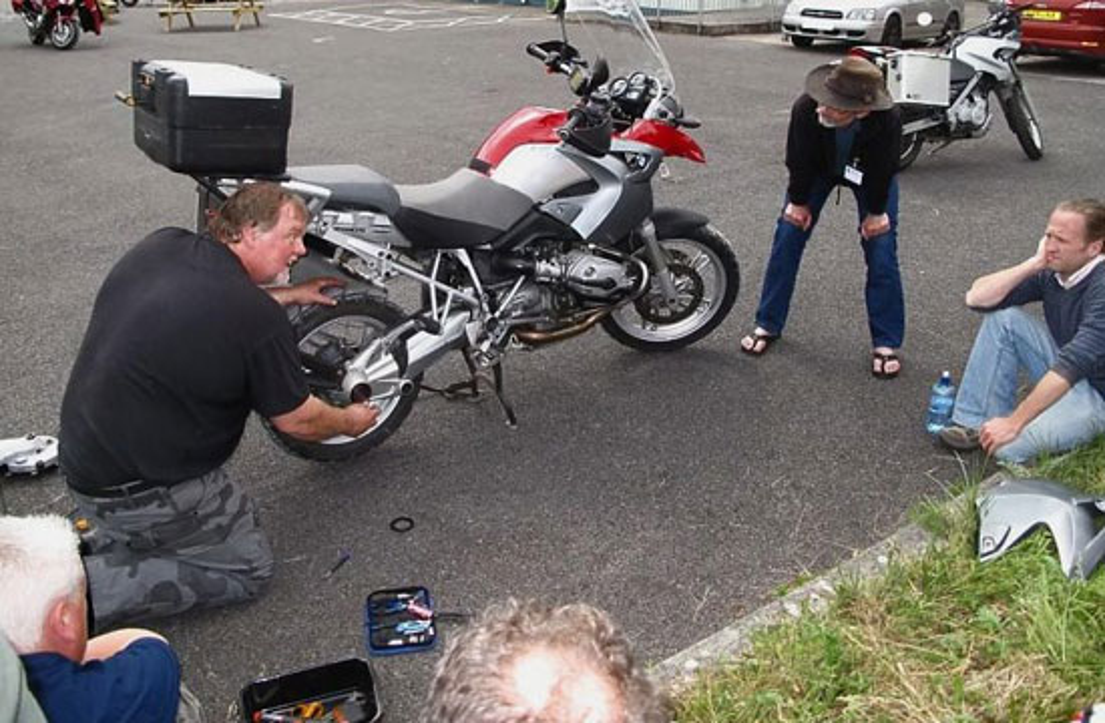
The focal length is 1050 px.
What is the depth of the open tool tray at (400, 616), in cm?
306.2
